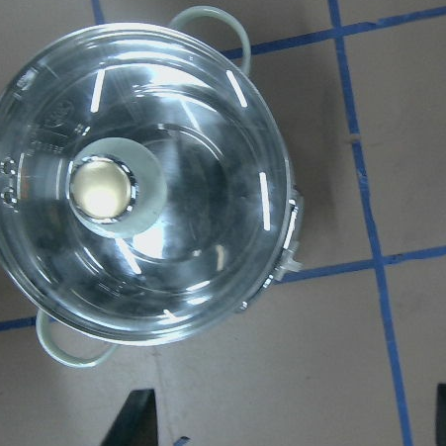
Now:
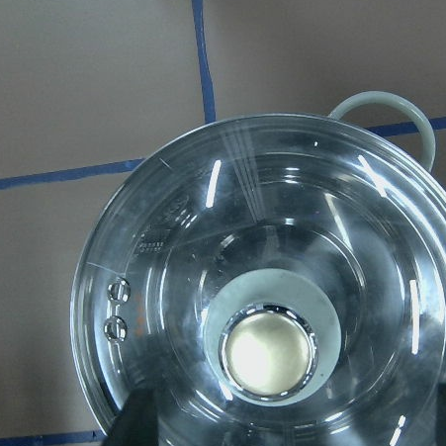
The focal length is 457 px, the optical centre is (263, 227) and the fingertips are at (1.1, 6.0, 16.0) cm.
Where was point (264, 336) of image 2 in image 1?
[98, 175]
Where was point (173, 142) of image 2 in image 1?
[48, 48]
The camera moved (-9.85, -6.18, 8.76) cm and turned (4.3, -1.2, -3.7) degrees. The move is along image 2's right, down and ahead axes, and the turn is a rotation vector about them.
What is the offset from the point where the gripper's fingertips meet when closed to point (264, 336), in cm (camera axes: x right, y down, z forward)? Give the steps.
Match in image 1: (98, 175)
Lens distortion: small
Without the rotation = (98, 175) rotated by (-4.3, 1.2, 3.7) degrees = (112, 200)
Parallax in x = 112 - 264 = -152 px
Pixels from centre = 112 - 263 = -151 px
Depth = (focal length * move right - pixels from centre * move ahead) / parallax = (457 * (-9.85) - (-151) * 8.76) / (-152) = (-4501.45 - (-1322.76)) / (-152) = -3178.69 / (-152) = 20.9 cm
Right of the camera = (x - centre x) * depth / focal length = (264 - 263) * 20.9 / 457 = 0.0 cm
Down from the camera = (y - centre y) * depth / focal length = (336 - 227) * 20.9 / 457 = 5.0 cm
Offset = (right, down, depth) - fingertips = (0.0, 5.0, 20.9) - (1.1, 6.0, 16.0) = (-1.1, -1.0, 4.9) cm
Between the fingers? no
